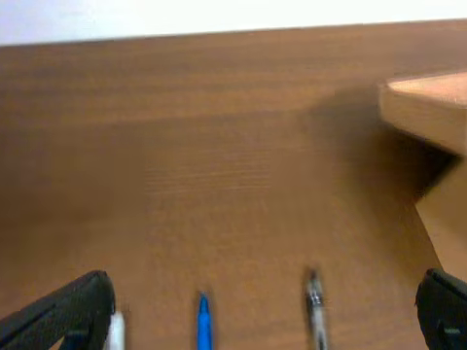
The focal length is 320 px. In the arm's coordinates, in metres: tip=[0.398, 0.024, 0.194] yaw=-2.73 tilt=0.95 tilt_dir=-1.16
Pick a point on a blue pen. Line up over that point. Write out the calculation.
Blue pen: at (205, 321)
Going straight down, the gripper lands at: (266, 324)
Gap right in the image ~ -0.053 m
Gap up in the image ~ 0.001 m
Image right, in the arm's axes = (cos(yaw), sin(yaw)) = (cos(-2.73), sin(-2.73)) = (-0.916, -0.400)
Image up, in the arm's axes = (-sin(yaw), cos(yaw)) = (0.400, -0.916)
Move = gap right * image right + gap up * image up = -0.053 * (-0.916, -0.400) + 0.001 * (0.400, -0.916) = (0.049, 0.020) m
Goal = tip + move = (0.398, 0.024) + (0.049, 0.020) = (0.447, 0.044) m
Length of the move = sqrt(0.049**2 + 0.020**2) = 0.053 m
Lined up already (within 0.02 m)? 0.053 >= 0.02, so no
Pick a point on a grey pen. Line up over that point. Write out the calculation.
Grey pen: at (313, 287)
Going straight down, the gripper lands at: (266, 324)
Gap right in the image ~ 0.042 m
Gap up in the image ~ 0.031 m
Image right, in the arm's axes = (cos(yaw), sin(yaw)) = (cos(-2.73), sin(-2.73)) = (-0.916, -0.400)
Image up, in the arm's axes = (-sin(yaw), cos(yaw)) = (0.400, -0.916)
Move = gap right * image right + gap up * image up = 0.042 * (-0.916, -0.400) + 0.031 * (0.400, -0.916) = (-0.026, -0.045) m
Goal = tip + move = (0.398, 0.024) + (-0.026, -0.045) = (0.372, -0.021) m
Length of the move = sqrt((-0.026)**2 + (-0.045)**2) = 0.052 m
Lined up already (within 0.02 m)? 0.052 >= 0.02, so no
